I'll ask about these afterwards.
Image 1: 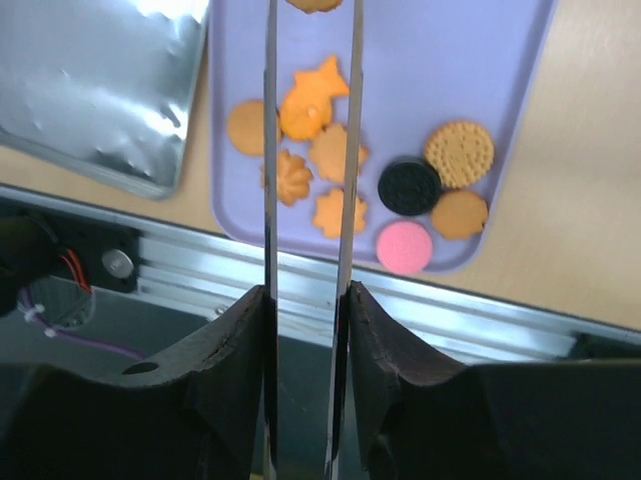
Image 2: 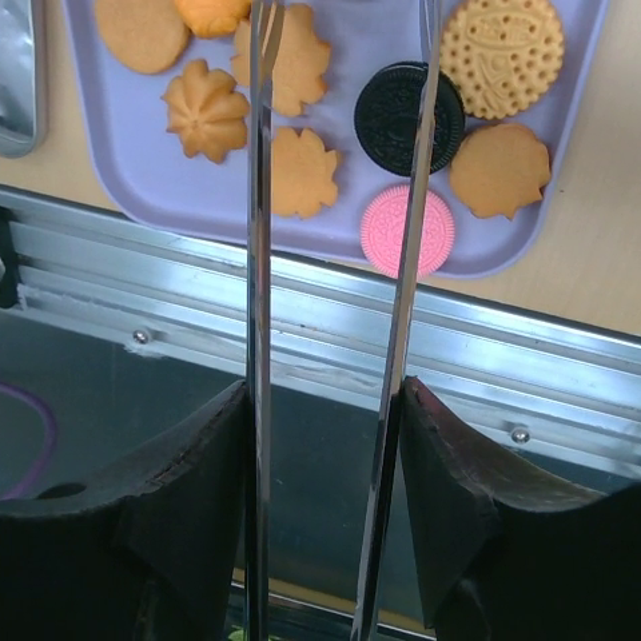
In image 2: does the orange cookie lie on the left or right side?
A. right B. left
B. left
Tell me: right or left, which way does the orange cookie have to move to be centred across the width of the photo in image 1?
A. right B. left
B. left
